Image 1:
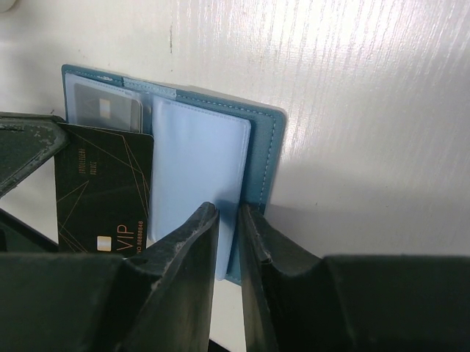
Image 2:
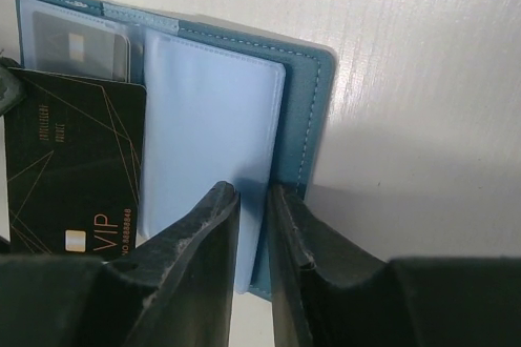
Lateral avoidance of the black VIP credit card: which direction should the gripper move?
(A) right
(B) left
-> A
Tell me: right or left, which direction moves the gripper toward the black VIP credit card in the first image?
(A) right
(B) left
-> B
